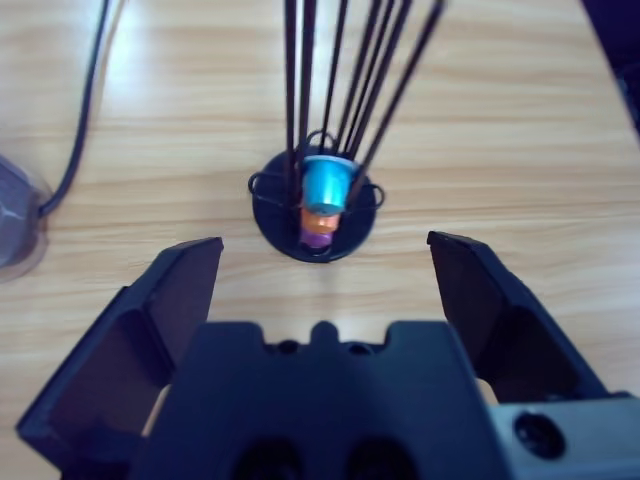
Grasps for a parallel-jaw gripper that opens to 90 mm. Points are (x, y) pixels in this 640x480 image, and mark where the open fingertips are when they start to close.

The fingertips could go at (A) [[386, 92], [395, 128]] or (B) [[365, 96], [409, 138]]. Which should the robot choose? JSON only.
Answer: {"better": "B", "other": "finger_hits_object"}

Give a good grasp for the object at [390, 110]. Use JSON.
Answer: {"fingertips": [[374, 107], [404, 121]]}

